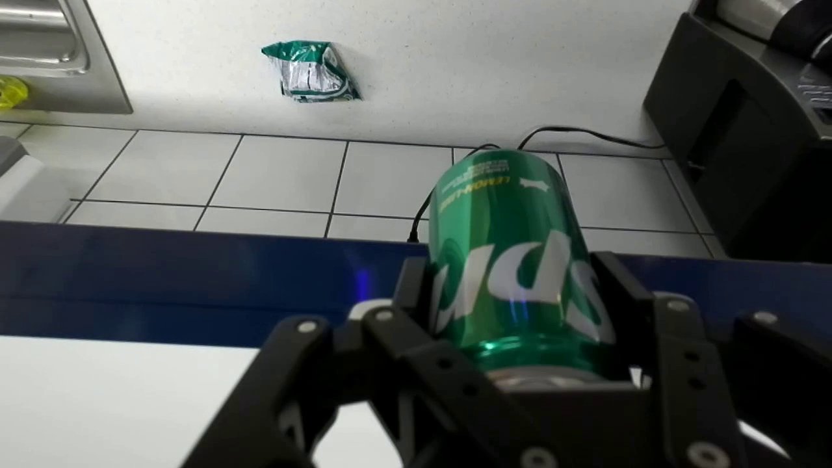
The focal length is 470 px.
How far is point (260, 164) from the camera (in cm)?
85.4
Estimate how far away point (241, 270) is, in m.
0.253
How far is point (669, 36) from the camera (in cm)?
75.6
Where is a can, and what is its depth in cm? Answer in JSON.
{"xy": [518, 312], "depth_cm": 12.4}
